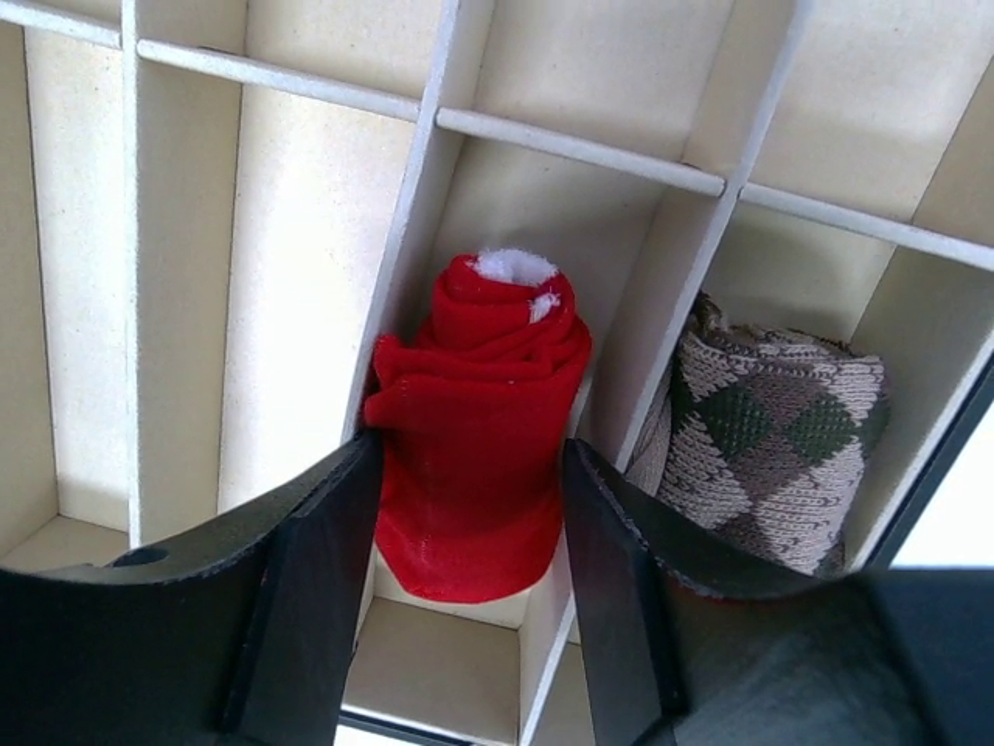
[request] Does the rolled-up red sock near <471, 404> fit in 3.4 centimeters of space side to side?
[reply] No.
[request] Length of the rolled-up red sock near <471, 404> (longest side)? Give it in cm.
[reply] 8.7 centimeters.
